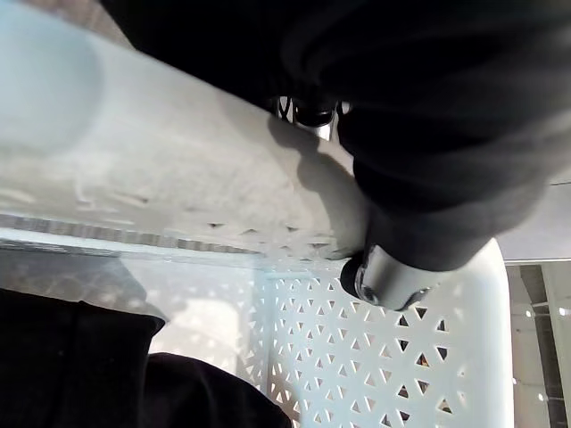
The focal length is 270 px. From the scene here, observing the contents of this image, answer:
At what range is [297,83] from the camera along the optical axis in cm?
6.7

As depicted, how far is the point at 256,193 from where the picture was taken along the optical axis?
6.7 centimetres

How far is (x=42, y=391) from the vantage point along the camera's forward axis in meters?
0.091

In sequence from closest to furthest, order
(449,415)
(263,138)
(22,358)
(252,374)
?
1. (263,138)
2. (22,358)
3. (449,415)
4. (252,374)

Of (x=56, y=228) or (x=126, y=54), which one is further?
(x=56, y=228)

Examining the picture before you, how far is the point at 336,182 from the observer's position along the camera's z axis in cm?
7.4

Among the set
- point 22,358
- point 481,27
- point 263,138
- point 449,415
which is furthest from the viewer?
point 449,415

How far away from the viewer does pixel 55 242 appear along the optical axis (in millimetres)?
74

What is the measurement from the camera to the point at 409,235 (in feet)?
0.212

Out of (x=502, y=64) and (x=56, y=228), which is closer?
(x=502, y=64)

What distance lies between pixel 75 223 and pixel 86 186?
0.020 meters

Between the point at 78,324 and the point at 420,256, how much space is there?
131 millimetres

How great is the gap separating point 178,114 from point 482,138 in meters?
0.053

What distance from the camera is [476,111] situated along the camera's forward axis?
0.041 m

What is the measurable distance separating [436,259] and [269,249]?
56mm

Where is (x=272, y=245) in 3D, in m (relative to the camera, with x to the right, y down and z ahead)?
(-0.007, 0.008, 0.095)

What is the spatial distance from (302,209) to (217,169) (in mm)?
26

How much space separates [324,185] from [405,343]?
121 mm

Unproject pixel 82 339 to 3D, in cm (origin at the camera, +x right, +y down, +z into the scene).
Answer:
(-8.4, 4.7, 10.6)

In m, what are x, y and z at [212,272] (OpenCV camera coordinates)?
(-0.071, 0.044, 0.233)

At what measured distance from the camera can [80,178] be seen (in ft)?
0.173

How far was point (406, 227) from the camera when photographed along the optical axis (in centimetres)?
6.3

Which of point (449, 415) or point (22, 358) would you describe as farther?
point (449, 415)
